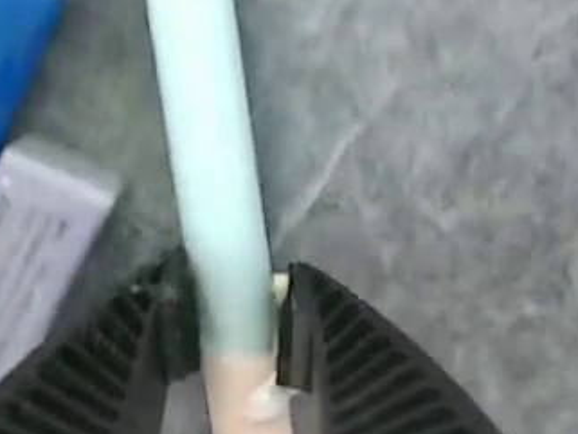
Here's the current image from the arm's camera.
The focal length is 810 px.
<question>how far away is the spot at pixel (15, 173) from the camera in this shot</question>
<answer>10.5 centimeters</answer>
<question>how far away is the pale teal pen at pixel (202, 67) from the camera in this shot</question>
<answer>10.7 centimeters</answer>
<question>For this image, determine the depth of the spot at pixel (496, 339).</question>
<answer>13.2 centimeters</answer>
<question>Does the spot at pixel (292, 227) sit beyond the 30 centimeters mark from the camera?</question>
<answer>no</answer>
